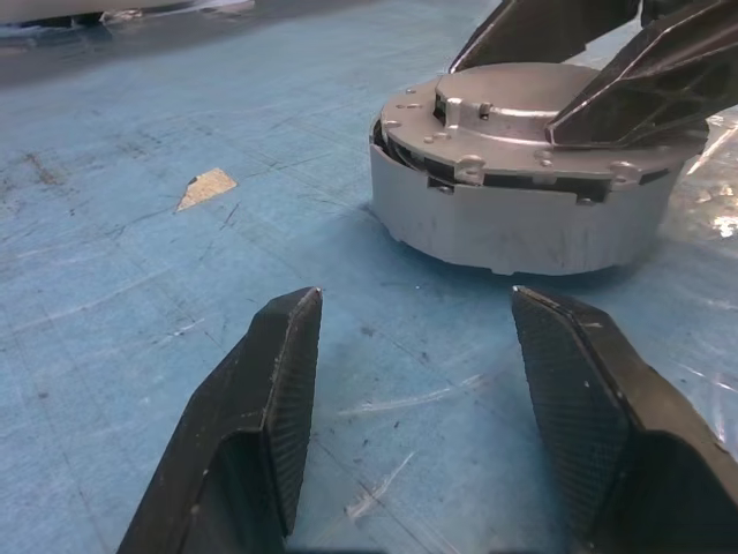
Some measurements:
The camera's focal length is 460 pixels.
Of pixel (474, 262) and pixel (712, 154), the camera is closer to pixel (474, 262).
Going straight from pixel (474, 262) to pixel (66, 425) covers 0.11 metres.
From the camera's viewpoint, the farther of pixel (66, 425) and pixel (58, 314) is pixel (58, 314).
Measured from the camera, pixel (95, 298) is 0.14 metres away.
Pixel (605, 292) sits 0.13 metres from the camera.
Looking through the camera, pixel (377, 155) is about 0.13 metres away.
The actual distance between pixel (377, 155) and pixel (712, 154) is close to 0.16 metres.
